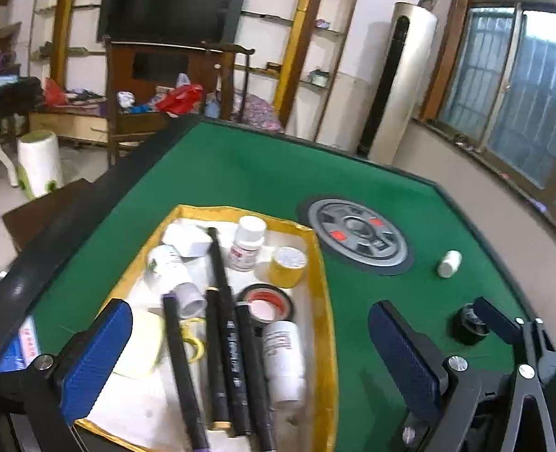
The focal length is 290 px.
So how far away from us is pixel (462,333) in this picture? Roughly is fine. Answer: Somewhere near 0.32 m.
At what distance from the camera does pixel (137,309) appear? Roughly is fine. Answer: 0.24 m or so.
Is the gap between the camera and pixel (274,408) smaller than 0.1 m? True or false? Answer: false
Pixel (305,360) — depth? Roughly is fine. Answer: 0.25 m or so.
What's the depth of pixel (78,200) in this frame? Roughly is fine. Answer: 0.34 m or so.
